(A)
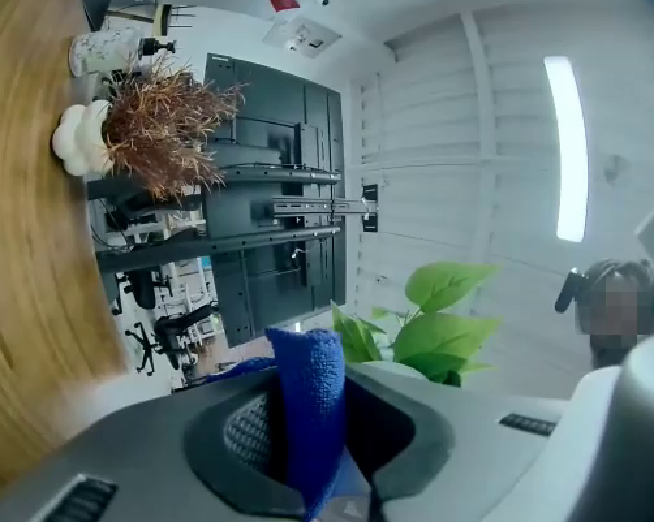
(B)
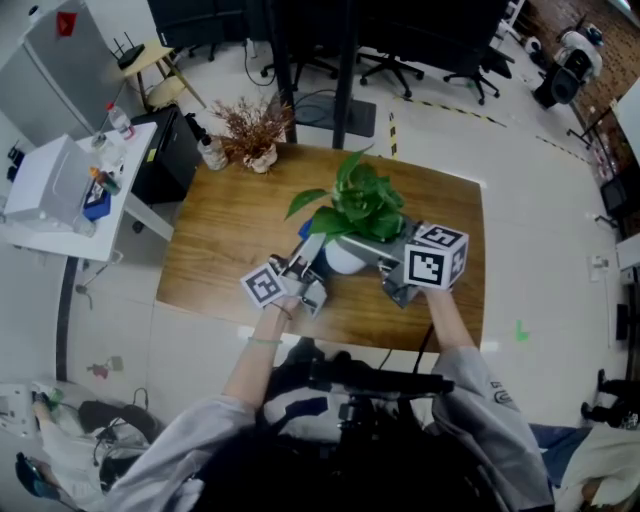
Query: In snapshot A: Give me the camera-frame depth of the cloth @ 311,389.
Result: about 0.07 meters
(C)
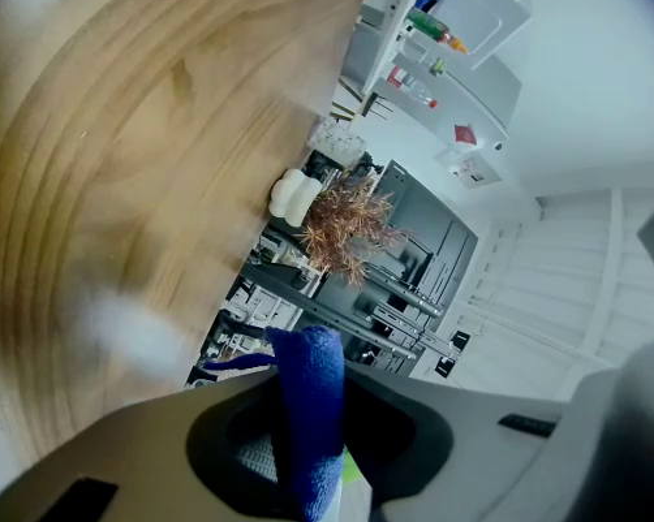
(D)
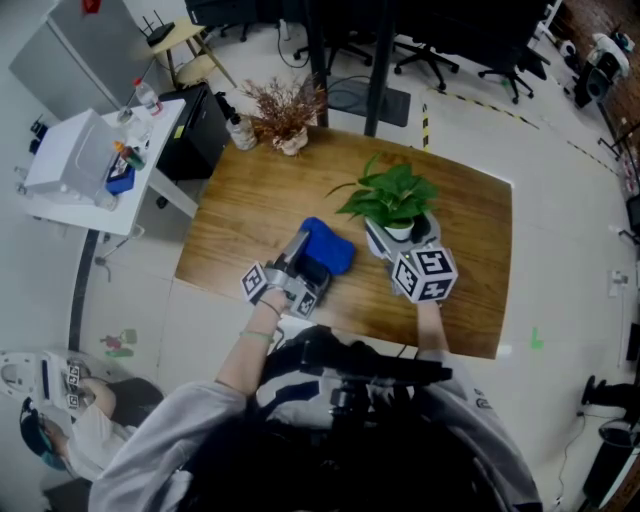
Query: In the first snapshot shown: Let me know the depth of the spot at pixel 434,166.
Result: about 1.78 meters
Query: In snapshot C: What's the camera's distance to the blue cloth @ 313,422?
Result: about 0.07 meters
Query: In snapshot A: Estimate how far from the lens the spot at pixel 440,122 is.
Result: about 1.61 meters
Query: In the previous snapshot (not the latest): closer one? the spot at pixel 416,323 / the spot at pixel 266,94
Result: the spot at pixel 266,94
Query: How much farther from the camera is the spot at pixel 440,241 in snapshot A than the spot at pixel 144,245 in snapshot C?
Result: 1.78 meters
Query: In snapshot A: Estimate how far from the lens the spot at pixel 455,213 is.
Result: about 1.72 meters
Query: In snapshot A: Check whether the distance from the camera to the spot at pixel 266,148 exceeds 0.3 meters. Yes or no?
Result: yes
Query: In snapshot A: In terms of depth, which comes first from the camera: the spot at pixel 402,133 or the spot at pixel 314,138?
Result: the spot at pixel 314,138
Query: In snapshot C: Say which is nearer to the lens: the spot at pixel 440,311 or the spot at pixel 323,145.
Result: the spot at pixel 323,145
